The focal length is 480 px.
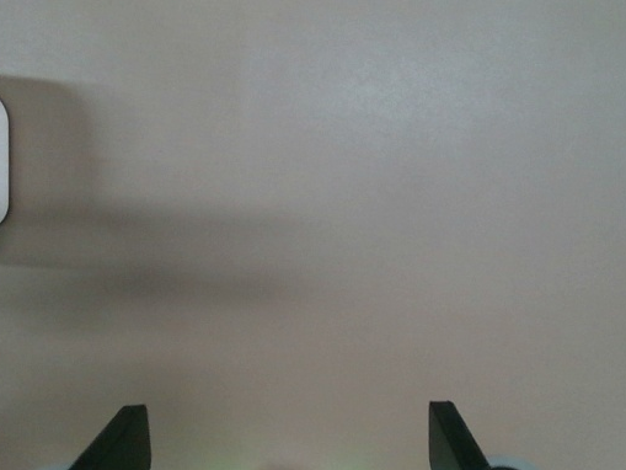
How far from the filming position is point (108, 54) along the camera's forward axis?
24.62 inches

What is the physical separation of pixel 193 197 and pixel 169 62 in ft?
0.59

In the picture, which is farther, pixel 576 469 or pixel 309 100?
pixel 576 469

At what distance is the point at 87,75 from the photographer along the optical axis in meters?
0.63

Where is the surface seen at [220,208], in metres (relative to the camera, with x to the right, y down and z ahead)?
(-0.128, -0.037, 0.665)

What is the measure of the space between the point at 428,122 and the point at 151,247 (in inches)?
16.57

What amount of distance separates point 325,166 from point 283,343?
0.872ft

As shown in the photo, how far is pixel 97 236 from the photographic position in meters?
0.67

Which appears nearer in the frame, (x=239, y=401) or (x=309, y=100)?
(x=309, y=100)

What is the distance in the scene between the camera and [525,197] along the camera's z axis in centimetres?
65.7

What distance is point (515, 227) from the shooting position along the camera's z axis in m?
0.67

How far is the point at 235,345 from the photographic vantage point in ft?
2.31

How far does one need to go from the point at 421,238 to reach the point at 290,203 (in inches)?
7.46

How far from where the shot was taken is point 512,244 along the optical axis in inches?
26.38

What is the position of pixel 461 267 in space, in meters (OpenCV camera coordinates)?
(0.213, 0.047, 0.677)

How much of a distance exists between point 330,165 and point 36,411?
58.4 cm

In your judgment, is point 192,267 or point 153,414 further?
point 153,414

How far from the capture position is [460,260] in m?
0.68

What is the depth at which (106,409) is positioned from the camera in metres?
0.73

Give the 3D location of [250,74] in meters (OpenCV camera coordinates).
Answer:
(-0.083, -0.212, 0.629)

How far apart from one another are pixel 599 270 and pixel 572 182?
0.449 feet
